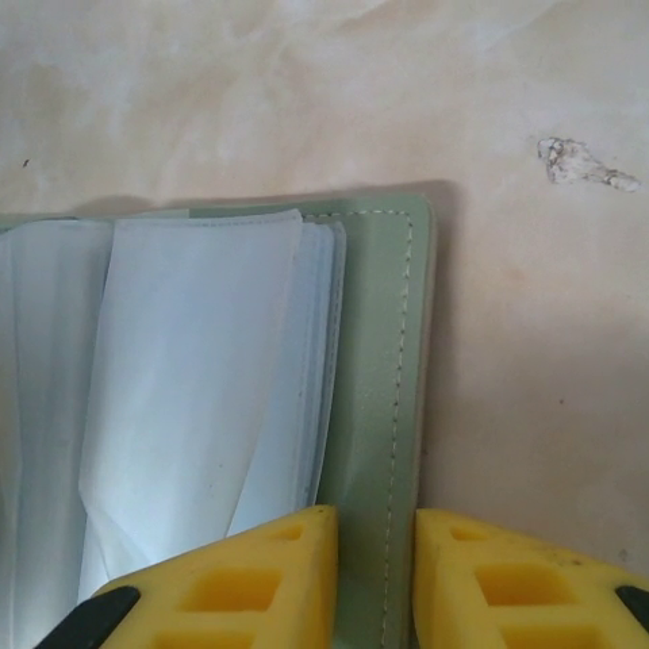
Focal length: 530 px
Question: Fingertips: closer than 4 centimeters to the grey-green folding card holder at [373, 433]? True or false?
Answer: True.

